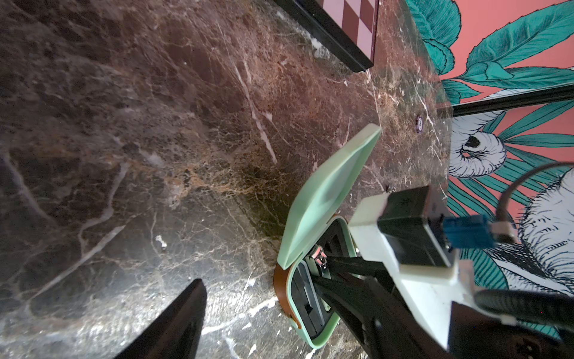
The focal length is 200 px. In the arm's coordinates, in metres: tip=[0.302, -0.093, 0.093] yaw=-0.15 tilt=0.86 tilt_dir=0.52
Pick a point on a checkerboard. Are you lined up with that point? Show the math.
Checkerboard: at (353, 14)
Spot straight below the gripper: (213, 247)
Error right in the picture ≈ 0.144 m
Error up in the picture ≈ 0.220 m
Picture right, in the arm's axes = (cos(yaw), sin(yaw)) = (cos(-0.15), sin(-0.15)) = (0.989, -0.149)
Picture up, in the arm's axes = (-sin(yaw), cos(yaw)) = (0.149, 0.989)
Move = error right * picture right + error up * picture up = 0.144 * (0.989, -0.149) + 0.220 * (0.149, 0.989) = (0.175, 0.196) m
Target = tip + move = (0.302, -0.093) + (0.175, 0.196) = (0.477, 0.103) m
Distance to move = sqrt(0.175^2 + 0.196^2) = 0.263 m
Lined up (within 0.02 m)? 0.263 >= 0.02, so no
